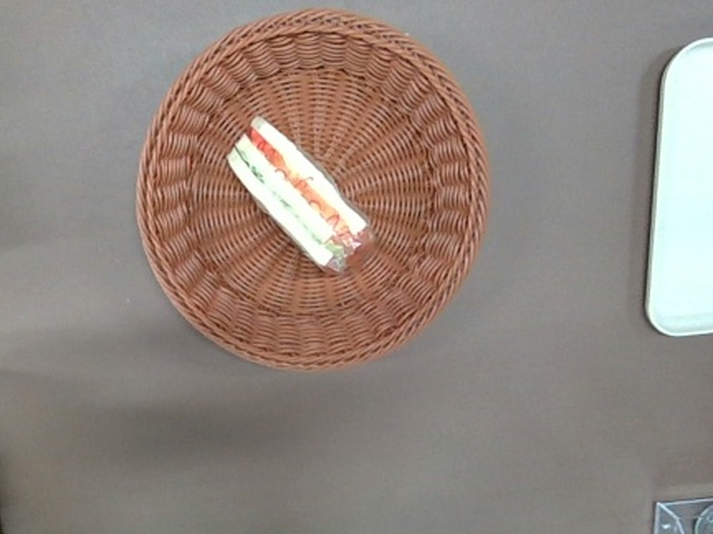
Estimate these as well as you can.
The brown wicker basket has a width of 28.8 centimetres.
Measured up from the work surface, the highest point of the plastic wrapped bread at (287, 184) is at 13.1 centimetres.
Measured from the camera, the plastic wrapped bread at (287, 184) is 50.1 centimetres away.
